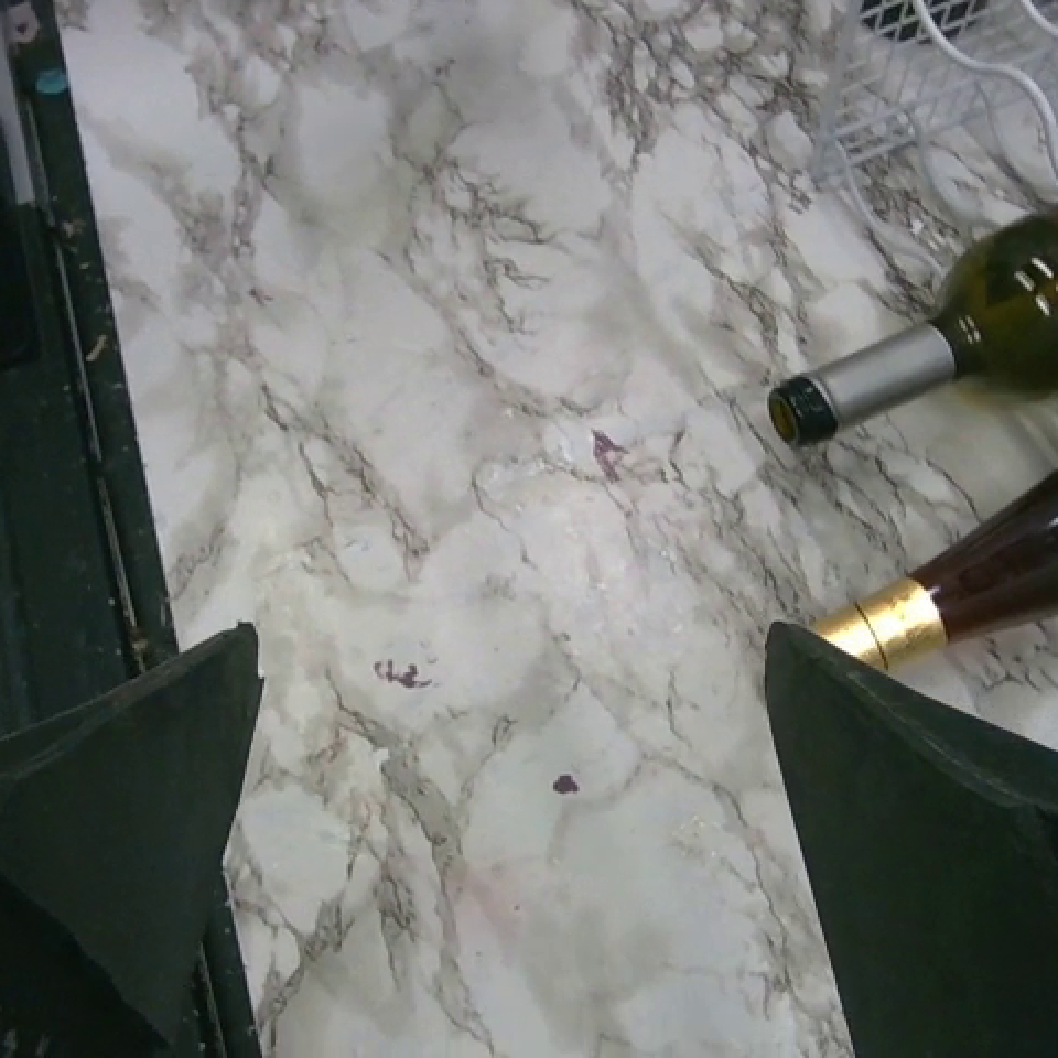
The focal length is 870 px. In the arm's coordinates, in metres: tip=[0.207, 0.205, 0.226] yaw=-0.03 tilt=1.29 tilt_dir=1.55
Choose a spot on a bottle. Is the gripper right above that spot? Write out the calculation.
Bottle: at (1048, 309)
Where the gripper would land: (563, 801)
Offset right in the image ~ 0.194 m
Offset up in the image ~ 0.168 m
Image right, in the arm's axes = (cos(yaw), sin(yaw)) = (cos(-0.03), sin(-0.03)) = (1.000, -0.030)
Image up, in the arm's axes = (-sin(yaw), cos(yaw)) = (0.030, 1.000)
Move = offset right * image right + offset up * image up = 0.194 * (1.000, -0.030) + 0.168 * (0.030, 1.000) = (0.199, 0.162) m
Goal = tip + move = (0.207, 0.205) + (0.199, 0.162) = (0.406, 0.367) m
Length of the move = sqrt(0.199**2 + 0.162**2) = 0.257 m
Lined up (within 0.02 m)? 0.257 >= 0.02, so no
